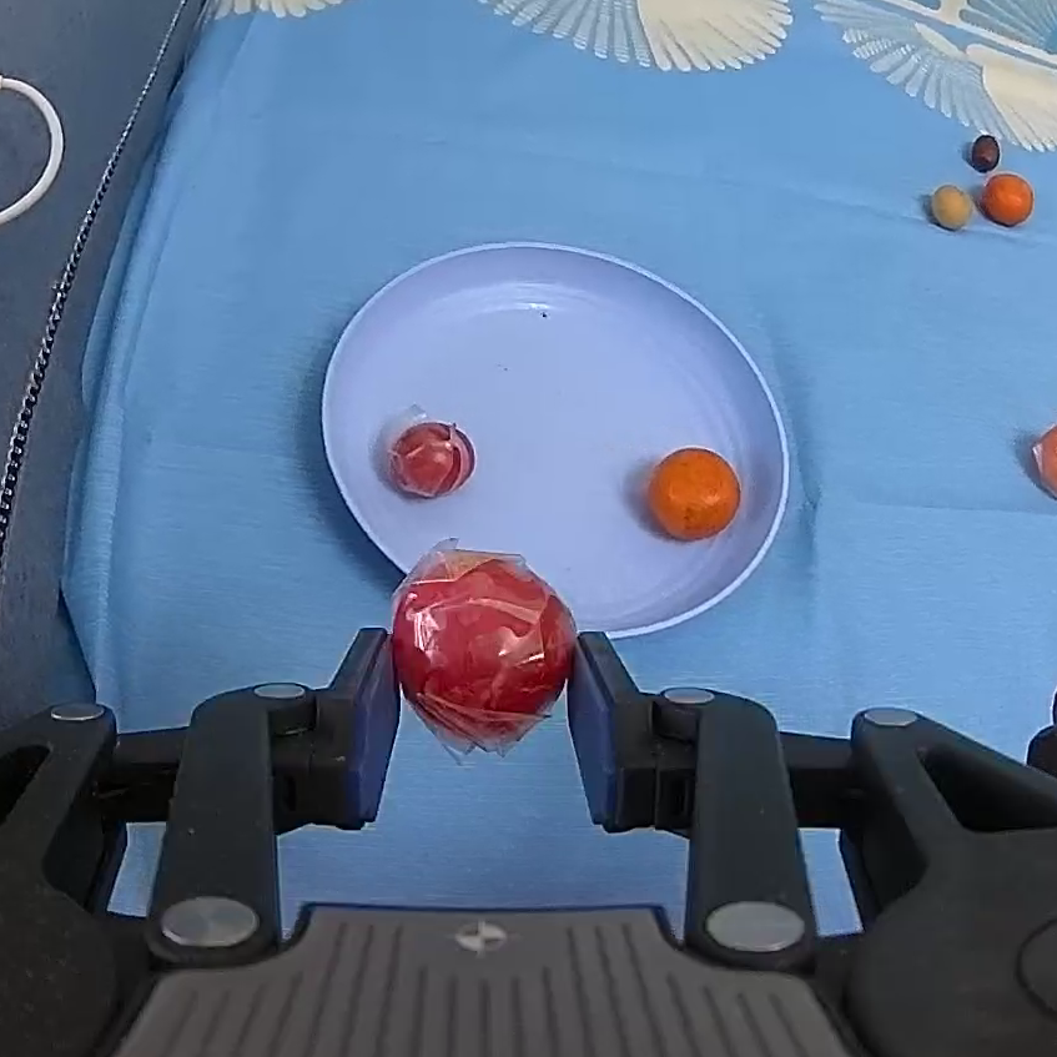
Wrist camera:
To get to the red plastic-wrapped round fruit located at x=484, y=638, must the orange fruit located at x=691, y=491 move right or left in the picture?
left

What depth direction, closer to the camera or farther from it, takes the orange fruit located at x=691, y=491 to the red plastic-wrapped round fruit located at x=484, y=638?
closer

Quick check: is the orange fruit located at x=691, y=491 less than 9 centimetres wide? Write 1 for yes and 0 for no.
1

